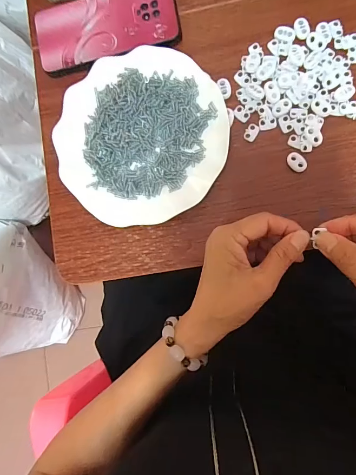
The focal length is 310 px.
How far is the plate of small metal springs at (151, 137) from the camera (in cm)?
33.6
